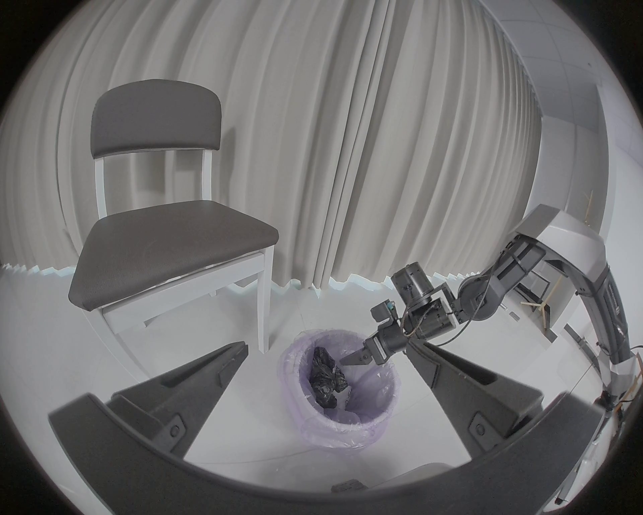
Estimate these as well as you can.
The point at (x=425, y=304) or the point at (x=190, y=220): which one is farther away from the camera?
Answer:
The point at (x=190, y=220)
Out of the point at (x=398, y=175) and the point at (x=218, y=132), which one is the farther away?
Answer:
The point at (x=398, y=175)
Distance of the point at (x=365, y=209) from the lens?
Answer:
About 81.6 cm
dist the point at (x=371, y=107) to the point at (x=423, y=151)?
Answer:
About 36.5 cm
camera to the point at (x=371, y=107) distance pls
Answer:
About 53.9 cm
